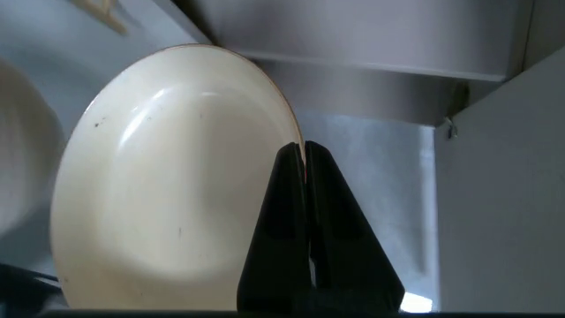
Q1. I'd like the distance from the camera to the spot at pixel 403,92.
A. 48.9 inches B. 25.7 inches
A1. B

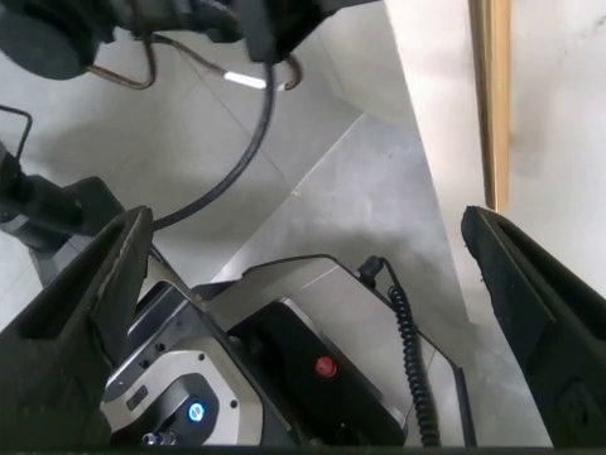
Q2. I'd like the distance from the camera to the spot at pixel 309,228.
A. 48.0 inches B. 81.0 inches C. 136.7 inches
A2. A

